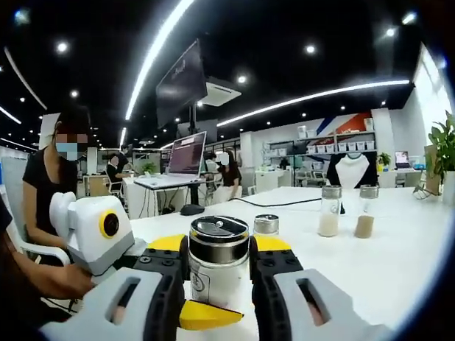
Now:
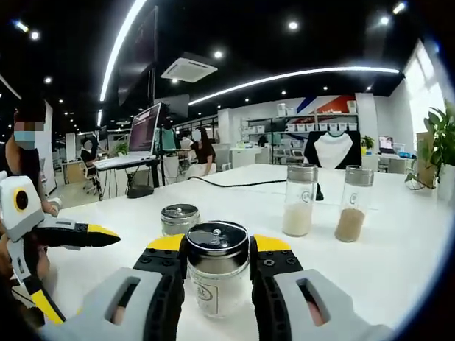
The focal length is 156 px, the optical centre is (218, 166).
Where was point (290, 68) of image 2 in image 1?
[309, 89]
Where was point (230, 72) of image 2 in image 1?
[253, 96]
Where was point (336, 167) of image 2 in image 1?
[355, 187]
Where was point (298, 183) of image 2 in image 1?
[329, 200]
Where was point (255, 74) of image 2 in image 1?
[276, 97]
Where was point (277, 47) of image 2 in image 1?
[296, 70]
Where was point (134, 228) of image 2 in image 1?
hidden
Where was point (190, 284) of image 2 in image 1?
hidden
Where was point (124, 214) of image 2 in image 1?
[170, 229]
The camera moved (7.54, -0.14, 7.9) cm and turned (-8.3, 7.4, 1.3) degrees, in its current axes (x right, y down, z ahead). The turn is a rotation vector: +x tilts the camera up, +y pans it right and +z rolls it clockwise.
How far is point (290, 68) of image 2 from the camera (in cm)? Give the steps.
Same point in image 1: (309, 89)
Lens distortion: too large to triangulate
Estimated depth ≈ 287.5 cm
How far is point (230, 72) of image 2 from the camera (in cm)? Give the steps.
Same point in image 1: (253, 96)
Lens distortion: too large to triangulate
Estimated depth ≈ 314.7 cm
